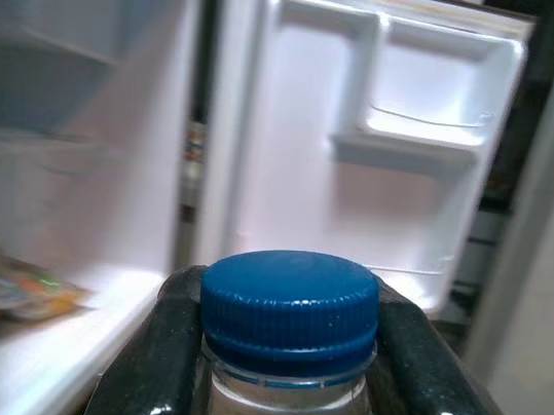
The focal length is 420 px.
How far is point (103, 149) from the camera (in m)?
0.589
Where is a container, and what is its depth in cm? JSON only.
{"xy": [289, 317], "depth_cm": 6.0}
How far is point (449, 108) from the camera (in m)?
0.592
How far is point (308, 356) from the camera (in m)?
0.061
